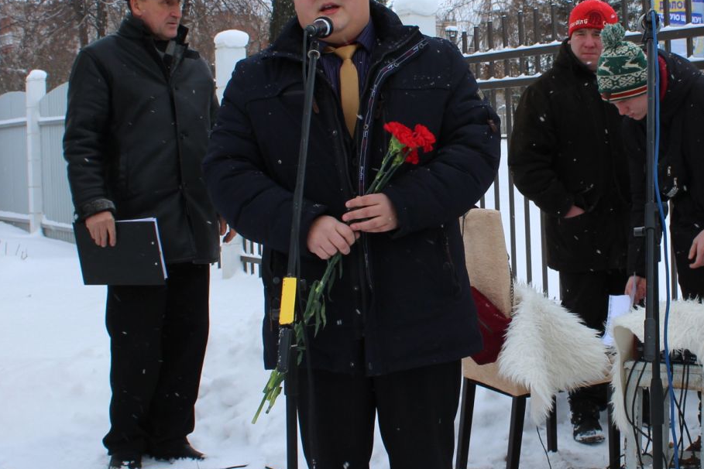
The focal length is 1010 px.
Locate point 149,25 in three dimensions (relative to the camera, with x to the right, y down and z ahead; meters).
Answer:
(-0.85, -0.90, 4.48)

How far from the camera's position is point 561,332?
3840mm

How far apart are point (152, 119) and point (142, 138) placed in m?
0.09

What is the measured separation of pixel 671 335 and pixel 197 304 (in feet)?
6.92

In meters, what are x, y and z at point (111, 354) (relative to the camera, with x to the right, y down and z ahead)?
(-1.01, 0.51, 4.55)

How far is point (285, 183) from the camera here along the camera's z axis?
112 inches

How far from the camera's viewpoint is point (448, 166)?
270cm

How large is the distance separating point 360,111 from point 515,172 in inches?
75.1

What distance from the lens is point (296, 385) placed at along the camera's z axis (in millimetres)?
2372

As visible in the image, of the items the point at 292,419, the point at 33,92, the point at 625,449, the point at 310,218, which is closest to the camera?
the point at 292,419

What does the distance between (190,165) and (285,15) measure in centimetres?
558

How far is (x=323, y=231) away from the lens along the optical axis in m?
2.59

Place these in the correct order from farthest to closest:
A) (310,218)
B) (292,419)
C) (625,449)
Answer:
1. (625,449)
2. (310,218)
3. (292,419)

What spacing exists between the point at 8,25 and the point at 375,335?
22.6m

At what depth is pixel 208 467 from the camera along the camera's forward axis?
4411 millimetres

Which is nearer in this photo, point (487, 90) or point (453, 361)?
point (453, 361)

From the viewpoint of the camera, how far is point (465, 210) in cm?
275

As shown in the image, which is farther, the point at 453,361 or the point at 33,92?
the point at 33,92

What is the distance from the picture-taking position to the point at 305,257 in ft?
9.14

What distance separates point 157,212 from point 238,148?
1.67 m

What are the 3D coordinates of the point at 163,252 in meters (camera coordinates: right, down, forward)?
(-0.77, 0.07, 4.40)

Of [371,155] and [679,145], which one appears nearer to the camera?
[371,155]

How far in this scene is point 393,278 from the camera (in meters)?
2.75
